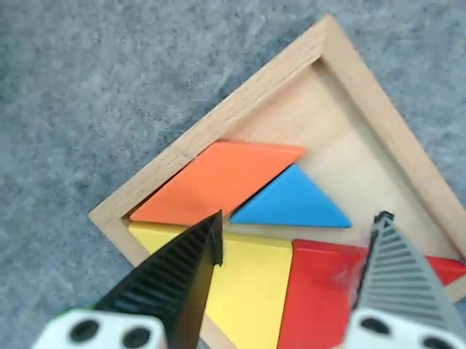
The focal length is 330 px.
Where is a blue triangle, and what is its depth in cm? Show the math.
Pixel: (291, 203)
Endpoints: (290, 225), (293, 164)
Apparent size = √((293 - 290)² + (225 - 164)²) = 61 px
True size ≈ 2.5 cm
Depth = focal length · true size / apparent size = 330 · 2.5 / 61 = 13.5 cm
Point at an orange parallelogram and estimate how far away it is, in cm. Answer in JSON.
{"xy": [214, 182], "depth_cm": 12.7}
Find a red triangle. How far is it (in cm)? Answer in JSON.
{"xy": [320, 291], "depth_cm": 13.5}
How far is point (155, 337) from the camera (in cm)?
6.9
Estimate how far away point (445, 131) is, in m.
0.123
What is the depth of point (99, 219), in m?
0.136
